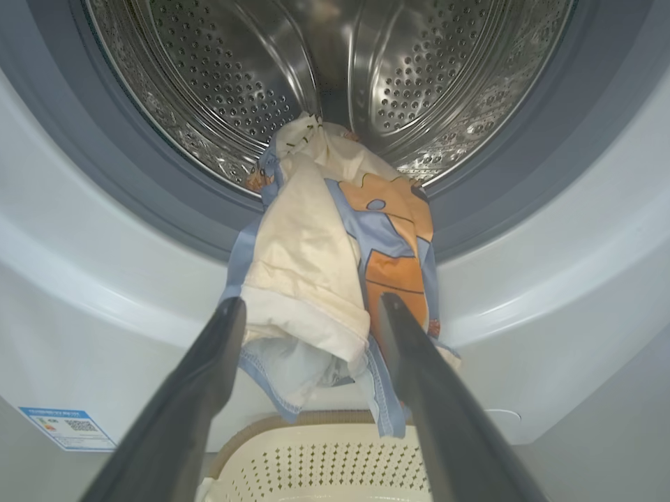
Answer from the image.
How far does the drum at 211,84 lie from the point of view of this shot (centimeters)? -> 46.0 centimeters.
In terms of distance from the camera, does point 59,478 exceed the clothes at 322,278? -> Yes.
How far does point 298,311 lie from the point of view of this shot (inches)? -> 7.6 inches.
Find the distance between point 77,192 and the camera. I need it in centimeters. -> 18.5 centimeters.
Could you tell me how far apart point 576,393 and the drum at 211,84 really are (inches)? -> 22.5 inches.
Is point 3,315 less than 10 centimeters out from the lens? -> No.
